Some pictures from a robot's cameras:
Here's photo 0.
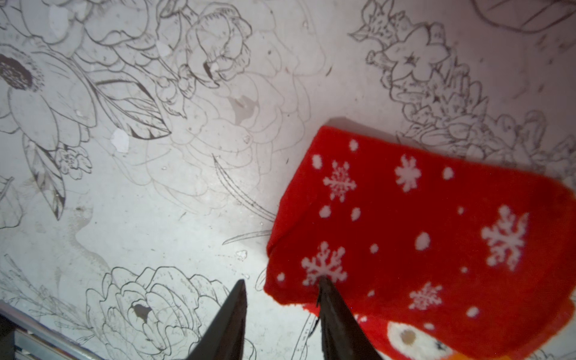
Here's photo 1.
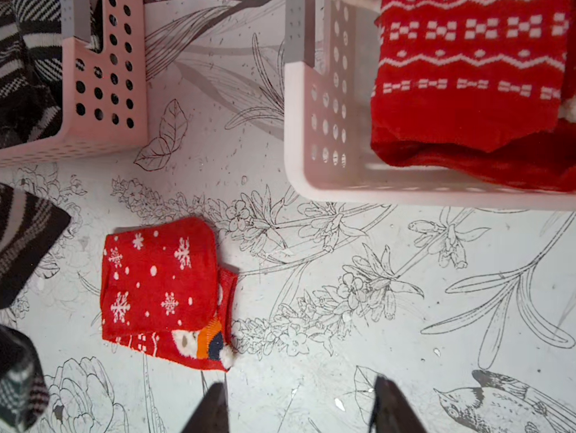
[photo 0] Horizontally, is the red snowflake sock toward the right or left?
right
